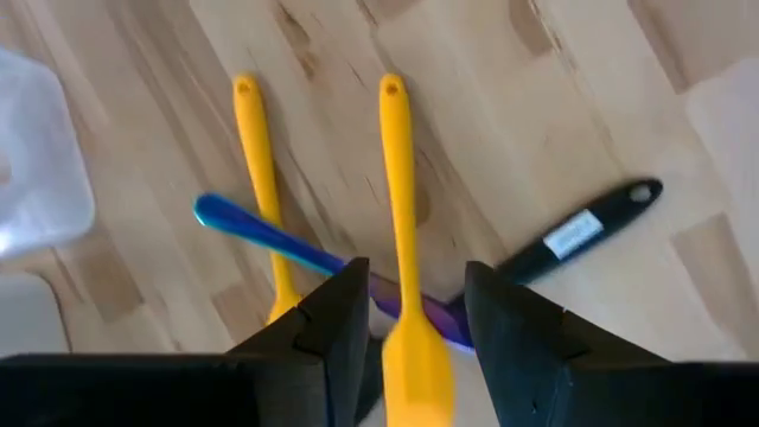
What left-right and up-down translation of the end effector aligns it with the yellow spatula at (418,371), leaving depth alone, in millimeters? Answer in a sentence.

To center the yellow spatula at (418,371) on the tool axis, the gripper moves 9 millimetres right and 97 millimetres down.

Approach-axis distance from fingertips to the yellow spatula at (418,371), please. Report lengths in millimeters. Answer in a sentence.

The along-axis distance from the fingertips to the yellow spatula at (418,371) works out to 73 millimetres.

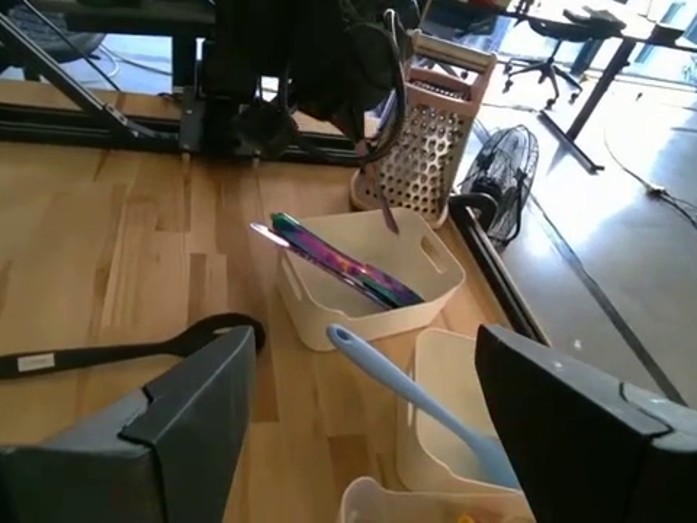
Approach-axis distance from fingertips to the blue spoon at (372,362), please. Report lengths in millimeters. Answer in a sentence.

The along-axis distance from the fingertips to the blue spoon at (372,362) works out to 228 millimetres.

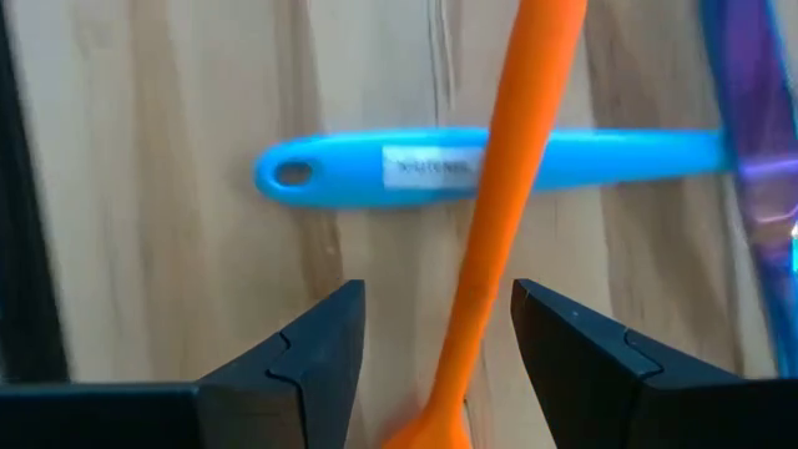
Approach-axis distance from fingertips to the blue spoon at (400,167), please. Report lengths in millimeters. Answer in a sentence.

The along-axis distance from the fingertips to the blue spoon at (400,167) works out to 21 millimetres.

